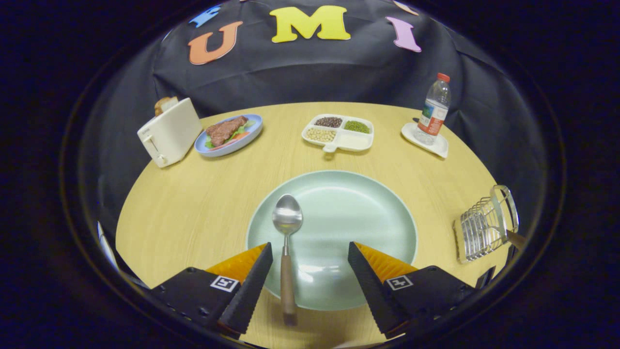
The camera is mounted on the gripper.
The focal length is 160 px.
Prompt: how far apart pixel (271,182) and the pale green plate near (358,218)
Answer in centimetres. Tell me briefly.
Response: roughly 15.5 cm

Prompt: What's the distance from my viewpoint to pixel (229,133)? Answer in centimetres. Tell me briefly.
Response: Close to 35.3 cm.

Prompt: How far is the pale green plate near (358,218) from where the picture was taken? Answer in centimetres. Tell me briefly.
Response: The depth is 19.7 cm.

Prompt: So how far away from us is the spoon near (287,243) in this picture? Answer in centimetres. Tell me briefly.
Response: Maybe 16.0 cm.

